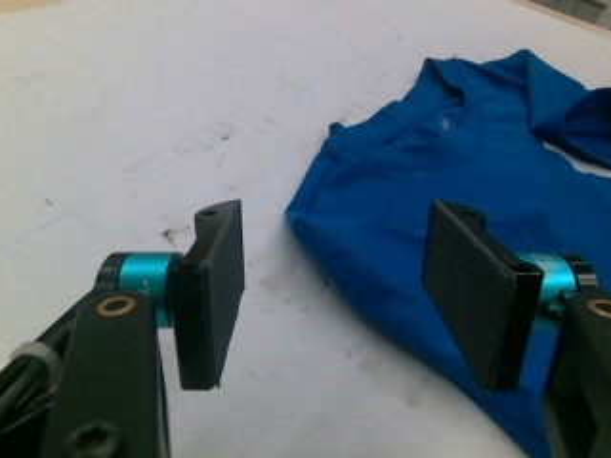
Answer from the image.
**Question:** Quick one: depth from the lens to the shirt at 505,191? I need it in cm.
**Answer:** 23.4 cm.

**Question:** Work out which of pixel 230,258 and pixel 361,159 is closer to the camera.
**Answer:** Pixel 230,258.

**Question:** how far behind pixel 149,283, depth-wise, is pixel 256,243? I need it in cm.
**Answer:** 10.7 cm.

